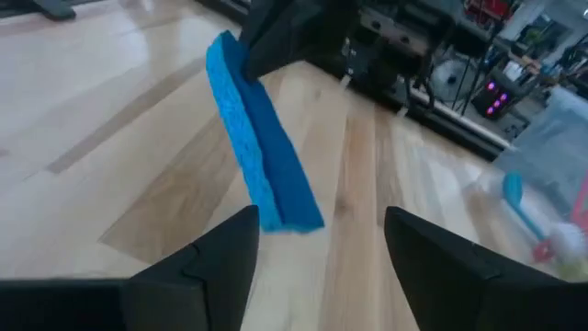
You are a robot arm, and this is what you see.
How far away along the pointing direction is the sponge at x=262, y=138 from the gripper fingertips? 6 cm more.
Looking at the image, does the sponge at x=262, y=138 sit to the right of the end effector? Nope.
